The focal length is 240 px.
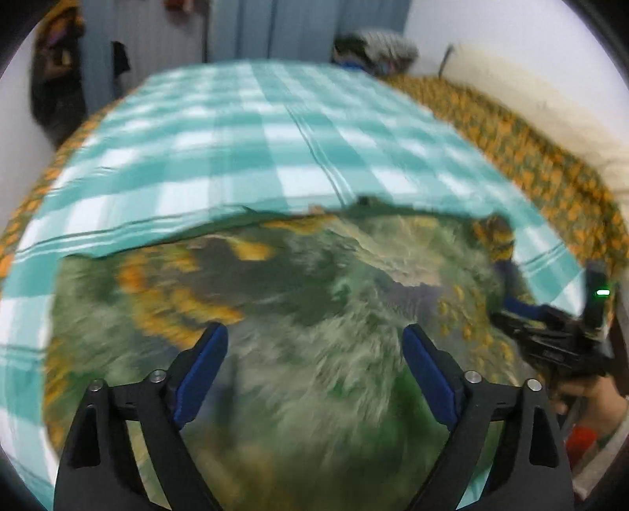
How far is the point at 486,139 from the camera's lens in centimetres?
67.0

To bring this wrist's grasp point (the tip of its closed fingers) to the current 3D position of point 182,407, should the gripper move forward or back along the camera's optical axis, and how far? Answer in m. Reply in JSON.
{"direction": "back", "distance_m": 0.073}

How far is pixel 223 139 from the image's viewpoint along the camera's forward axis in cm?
38.7

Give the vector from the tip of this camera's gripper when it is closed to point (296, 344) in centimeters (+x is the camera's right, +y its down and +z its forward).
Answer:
(-1.1, 1.9, 1.8)

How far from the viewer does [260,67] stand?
36.43 inches

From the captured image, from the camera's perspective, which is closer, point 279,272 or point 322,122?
point 279,272

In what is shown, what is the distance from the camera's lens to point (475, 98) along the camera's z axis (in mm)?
840

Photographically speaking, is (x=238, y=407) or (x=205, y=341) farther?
(x=238, y=407)

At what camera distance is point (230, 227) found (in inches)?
8.25

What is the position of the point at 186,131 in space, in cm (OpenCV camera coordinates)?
(-26.6, -26.9, 40.1)

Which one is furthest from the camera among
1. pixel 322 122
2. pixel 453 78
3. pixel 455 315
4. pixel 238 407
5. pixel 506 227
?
pixel 453 78

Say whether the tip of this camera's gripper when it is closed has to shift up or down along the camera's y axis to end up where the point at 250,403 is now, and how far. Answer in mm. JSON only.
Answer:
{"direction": "down", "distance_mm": 49}

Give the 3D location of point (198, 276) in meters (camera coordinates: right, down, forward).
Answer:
(-0.091, 0.012, 0.175)

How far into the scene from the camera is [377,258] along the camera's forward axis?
20.3 centimetres

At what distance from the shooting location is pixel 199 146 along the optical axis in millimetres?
365

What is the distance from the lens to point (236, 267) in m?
0.181

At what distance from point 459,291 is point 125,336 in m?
0.292

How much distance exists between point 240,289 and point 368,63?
7.518 ft

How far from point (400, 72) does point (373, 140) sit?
1.929 meters

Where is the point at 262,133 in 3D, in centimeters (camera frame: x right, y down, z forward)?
(-10.1, -24.7, 42.0)

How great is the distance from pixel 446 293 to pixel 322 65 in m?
1.552

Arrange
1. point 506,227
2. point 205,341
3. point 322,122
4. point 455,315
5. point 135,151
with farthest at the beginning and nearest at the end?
1. point 322,122
2. point 135,151
3. point 506,227
4. point 455,315
5. point 205,341

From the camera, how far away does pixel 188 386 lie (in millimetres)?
65

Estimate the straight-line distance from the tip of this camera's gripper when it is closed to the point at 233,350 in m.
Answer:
0.056

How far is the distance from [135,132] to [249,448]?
62.6 centimetres

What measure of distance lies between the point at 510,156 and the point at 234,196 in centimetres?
92.4

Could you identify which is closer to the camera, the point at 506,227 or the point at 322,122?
the point at 506,227
